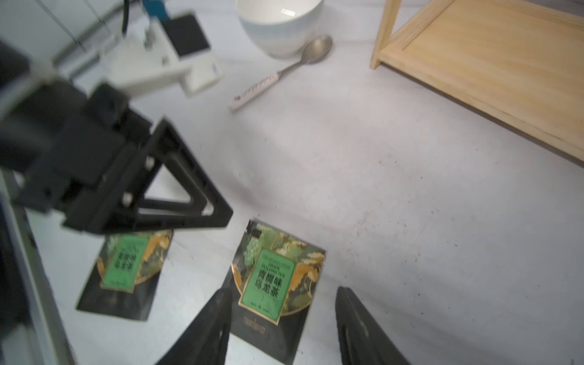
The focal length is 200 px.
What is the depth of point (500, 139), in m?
0.221
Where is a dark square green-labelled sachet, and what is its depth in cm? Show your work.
Position in the image: (266, 288)
Endpoints: (249, 277), (287, 293)
Apparent span = √((287 - 249)² + (293 - 277)²) = 41 px
True span ≈ 3.7 cm
Depth = focal length · true span / apparent span = 200 · 3.7 / 41 = 18.0 cm
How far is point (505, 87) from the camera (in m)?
0.222
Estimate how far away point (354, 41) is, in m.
0.312
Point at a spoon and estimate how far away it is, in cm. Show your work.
Position in the image: (319, 46)
Endpoints: (236, 109), (332, 38)
Apparent span = √((332 - 236)² + (109 - 38)²) = 119 px
True span ≈ 17.3 cm
Depth = focal length · true span / apparent span = 200 · 17.3 / 119 = 29.1 cm
